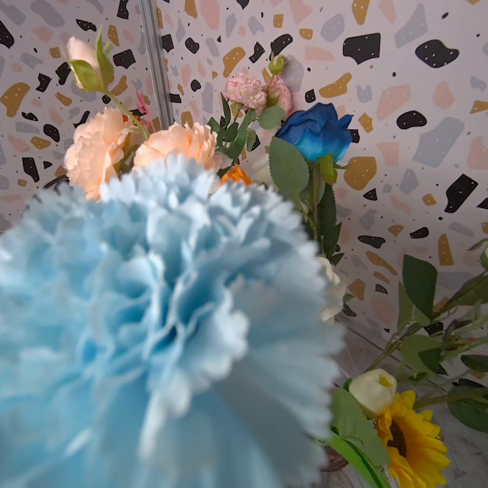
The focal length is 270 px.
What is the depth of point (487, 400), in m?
0.20
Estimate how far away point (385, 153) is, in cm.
46.6
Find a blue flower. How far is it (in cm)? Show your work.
Pixel: (315, 131)
Edges: (291, 114), (347, 148)
Apparent size = √((347 - 291)² + (148 - 114)²) = 66 px
Real size ≈ 5.9 cm
Distance from the camera = focal length · real size / apparent size = 270 · 5.9 / 66 = 24.1 cm
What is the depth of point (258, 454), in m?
0.04
